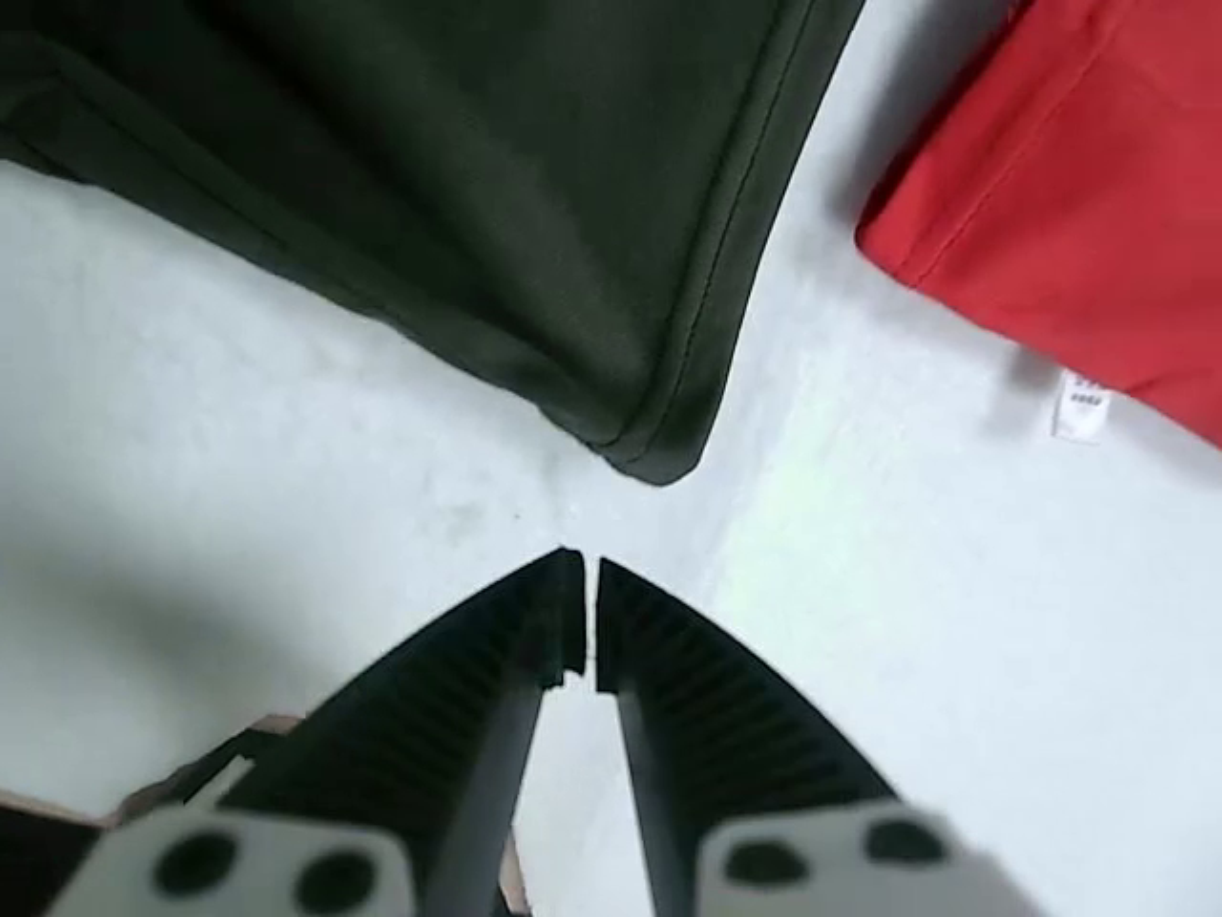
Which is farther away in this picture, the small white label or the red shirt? The small white label.
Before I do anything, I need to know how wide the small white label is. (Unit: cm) 1.3 centimeters.
